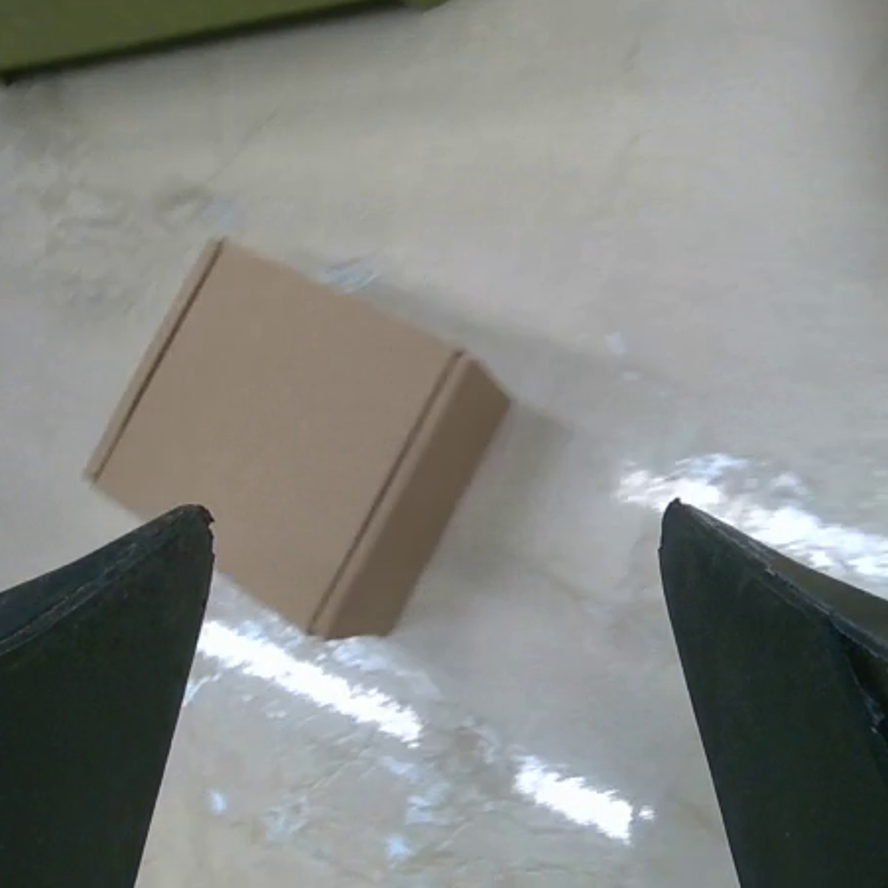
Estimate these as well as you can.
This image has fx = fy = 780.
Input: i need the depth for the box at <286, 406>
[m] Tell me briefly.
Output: That's 0.258 m.
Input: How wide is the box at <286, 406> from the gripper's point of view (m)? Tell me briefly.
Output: I'd estimate 0.124 m.
